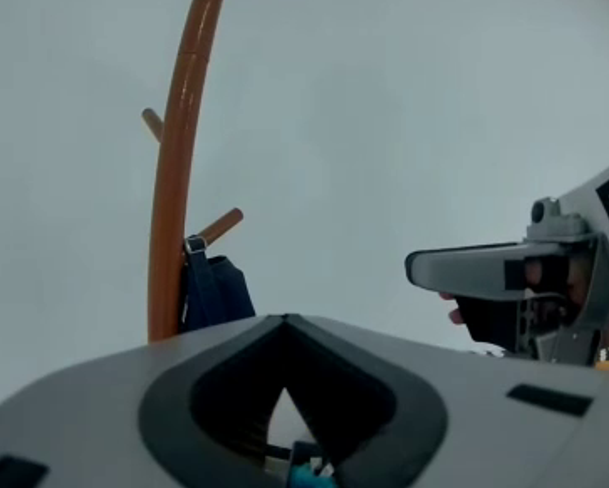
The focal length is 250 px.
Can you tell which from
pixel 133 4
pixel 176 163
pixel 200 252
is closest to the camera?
pixel 176 163

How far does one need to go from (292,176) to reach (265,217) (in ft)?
0.482

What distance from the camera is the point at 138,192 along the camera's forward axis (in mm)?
648

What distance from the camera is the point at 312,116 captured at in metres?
0.687

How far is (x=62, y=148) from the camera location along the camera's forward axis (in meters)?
0.392

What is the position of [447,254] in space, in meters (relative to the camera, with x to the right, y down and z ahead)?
(0.094, 0.009, 0.159)

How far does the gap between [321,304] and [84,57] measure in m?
0.934

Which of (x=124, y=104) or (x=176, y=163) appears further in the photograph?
(x=124, y=104)

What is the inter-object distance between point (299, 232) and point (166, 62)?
691 mm

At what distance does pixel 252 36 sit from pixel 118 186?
640 millimetres

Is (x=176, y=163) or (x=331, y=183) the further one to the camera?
(x=331, y=183)

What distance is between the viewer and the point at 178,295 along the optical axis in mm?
229

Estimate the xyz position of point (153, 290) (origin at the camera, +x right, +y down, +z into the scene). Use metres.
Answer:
(-0.141, 0.049, 0.217)

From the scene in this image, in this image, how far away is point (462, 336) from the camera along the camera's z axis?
781mm

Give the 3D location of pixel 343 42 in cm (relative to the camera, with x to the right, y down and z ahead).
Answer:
(13.6, -61.9, 63.3)

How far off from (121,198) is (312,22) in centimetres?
81.1

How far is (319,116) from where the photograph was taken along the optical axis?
0.685 metres

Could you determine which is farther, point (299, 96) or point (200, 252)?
point (299, 96)

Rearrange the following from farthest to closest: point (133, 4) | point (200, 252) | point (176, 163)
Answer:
point (133, 4) → point (200, 252) → point (176, 163)

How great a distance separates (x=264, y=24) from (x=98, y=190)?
2.397ft

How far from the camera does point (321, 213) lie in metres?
0.742

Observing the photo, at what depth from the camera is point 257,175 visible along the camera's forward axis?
0.730 m

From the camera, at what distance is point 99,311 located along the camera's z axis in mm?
597
